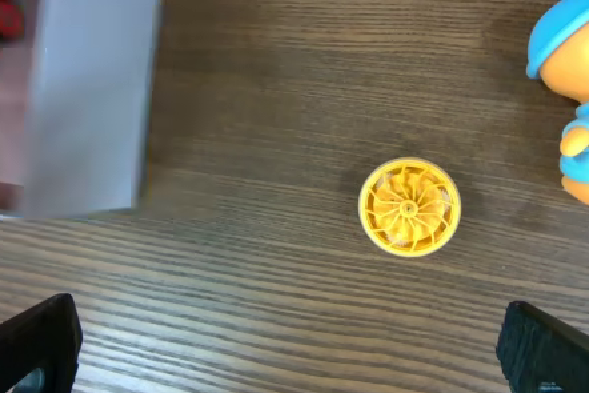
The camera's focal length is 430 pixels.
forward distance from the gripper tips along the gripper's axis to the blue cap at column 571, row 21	12.9 cm
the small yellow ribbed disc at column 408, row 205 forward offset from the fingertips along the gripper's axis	12.0 cm
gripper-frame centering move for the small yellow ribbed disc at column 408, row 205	right by 5.6 cm, down by 4.3 cm
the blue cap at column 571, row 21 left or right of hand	right
